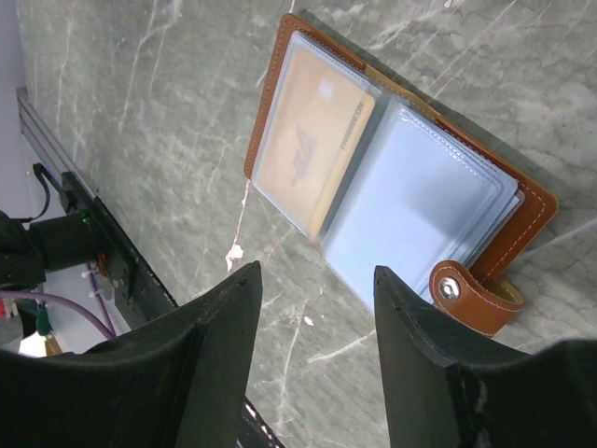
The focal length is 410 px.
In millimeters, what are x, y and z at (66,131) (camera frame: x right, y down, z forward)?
(-294, -118, 537)

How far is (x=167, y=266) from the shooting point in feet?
1.35

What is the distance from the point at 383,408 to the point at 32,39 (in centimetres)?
61.3

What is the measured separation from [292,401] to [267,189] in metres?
0.17

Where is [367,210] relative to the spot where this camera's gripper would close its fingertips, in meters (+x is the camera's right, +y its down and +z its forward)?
(0.027, -0.024, 0.043)

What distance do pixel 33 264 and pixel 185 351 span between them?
45.8cm

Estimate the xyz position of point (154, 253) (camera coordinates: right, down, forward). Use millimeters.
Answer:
(-147, 30, 429)

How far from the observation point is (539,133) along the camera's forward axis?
0.14 meters

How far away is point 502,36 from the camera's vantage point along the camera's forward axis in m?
0.14

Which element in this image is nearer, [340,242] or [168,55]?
[340,242]

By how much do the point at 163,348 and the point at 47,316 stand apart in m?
1.06

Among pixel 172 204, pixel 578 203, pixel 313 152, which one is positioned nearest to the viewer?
pixel 578 203

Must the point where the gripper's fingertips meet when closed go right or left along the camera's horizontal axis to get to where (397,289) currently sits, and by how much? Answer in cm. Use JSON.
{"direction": "right", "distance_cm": 2.1}

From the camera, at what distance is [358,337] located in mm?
235

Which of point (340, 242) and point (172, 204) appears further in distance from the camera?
point (172, 204)

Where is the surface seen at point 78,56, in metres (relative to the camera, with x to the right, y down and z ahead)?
(-0.231, -0.177, 0.444)

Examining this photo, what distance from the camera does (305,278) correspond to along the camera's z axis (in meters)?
0.26

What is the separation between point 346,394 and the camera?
0.26 meters

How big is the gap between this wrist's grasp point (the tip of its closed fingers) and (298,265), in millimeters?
111

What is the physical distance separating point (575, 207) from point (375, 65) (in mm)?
103

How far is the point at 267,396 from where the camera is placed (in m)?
0.33

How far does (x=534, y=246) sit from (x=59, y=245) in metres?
0.49

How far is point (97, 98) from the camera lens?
1.433ft

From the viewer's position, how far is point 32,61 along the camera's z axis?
571 millimetres

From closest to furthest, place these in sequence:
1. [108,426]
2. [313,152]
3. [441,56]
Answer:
[108,426] < [441,56] < [313,152]

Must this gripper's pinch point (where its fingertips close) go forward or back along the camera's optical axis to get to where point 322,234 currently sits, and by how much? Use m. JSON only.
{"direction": "forward", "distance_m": 0.074}

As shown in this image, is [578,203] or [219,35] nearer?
[578,203]
